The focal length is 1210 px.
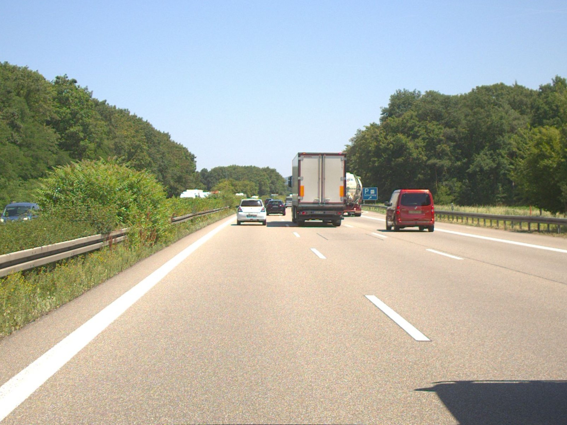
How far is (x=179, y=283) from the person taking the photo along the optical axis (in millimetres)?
20723

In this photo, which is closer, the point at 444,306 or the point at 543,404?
the point at 543,404

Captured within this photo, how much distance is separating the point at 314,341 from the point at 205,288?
7.27m

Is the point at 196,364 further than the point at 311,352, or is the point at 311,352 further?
the point at 311,352

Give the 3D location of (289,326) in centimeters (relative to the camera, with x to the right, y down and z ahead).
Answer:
(7, 133, 1422)

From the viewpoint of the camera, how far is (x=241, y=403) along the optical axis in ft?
29.3

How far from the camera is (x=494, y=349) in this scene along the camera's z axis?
39.5 ft

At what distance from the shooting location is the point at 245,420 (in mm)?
8249

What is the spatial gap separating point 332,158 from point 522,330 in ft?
166

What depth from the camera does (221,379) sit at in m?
10.1

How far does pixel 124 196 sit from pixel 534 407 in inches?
954

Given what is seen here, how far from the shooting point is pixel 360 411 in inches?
341

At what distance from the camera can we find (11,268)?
1629cm

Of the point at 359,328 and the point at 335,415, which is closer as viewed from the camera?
the point at 335,415

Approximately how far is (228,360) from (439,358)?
2.00 meters

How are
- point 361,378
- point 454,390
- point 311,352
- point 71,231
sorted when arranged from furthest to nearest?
point 71,231, point 311,352, point 361,378, point 454,390

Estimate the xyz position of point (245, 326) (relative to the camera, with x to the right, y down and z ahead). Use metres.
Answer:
(-0.44, 1.33, 14.30)

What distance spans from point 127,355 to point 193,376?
147 cm

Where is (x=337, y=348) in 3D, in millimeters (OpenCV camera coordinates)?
(544, 1357, 12220)

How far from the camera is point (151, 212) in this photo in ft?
113

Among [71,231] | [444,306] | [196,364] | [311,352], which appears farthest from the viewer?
[71,231]

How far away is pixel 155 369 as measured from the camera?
1059 cm

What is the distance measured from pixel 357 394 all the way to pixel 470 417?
3.81 ft
